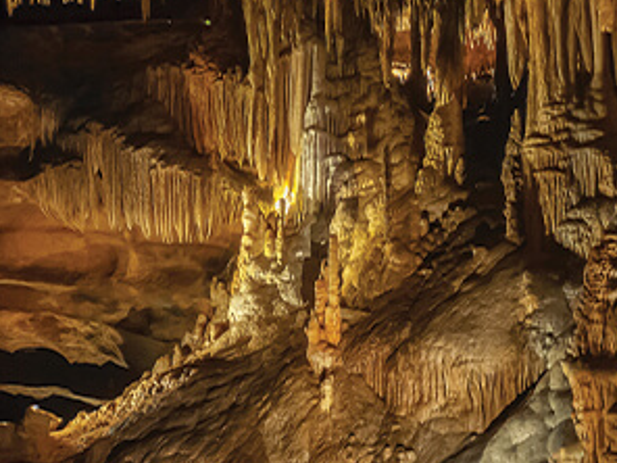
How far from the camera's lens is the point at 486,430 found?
402 inches

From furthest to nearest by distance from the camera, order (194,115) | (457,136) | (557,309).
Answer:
(194,115), (457,136), (557,309)

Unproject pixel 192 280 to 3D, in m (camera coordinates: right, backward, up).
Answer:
(-1.72, -17.19, -0.73)

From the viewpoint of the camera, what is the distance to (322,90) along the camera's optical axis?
42.7 feet

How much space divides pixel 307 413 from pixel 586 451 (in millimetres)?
3468

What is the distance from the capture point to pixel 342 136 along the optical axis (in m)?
12.8

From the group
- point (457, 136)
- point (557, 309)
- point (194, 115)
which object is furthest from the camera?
point (194, 115)

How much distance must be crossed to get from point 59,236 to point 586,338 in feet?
32.0

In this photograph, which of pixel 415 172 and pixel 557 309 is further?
pixel 415 172

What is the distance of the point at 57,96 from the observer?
14.8 m

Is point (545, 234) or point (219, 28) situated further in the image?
point (219, 28)

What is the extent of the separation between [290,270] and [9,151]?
14.6ft

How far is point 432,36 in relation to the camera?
12888 millimetres

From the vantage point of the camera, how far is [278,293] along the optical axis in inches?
514

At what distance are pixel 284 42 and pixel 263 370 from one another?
12.5 ft

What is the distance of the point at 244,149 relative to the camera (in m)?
14.2

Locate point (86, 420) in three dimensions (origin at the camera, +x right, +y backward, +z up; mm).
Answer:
(-2707, -14143, -2305)

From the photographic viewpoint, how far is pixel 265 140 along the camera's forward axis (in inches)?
548

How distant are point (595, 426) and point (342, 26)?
6.06 meters

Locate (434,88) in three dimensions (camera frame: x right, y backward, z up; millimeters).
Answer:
(1494, -13572, 1690)

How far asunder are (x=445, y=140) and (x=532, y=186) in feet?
4.83

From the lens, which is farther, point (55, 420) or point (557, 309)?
point (55, 420)

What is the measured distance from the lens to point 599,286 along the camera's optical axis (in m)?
8.94
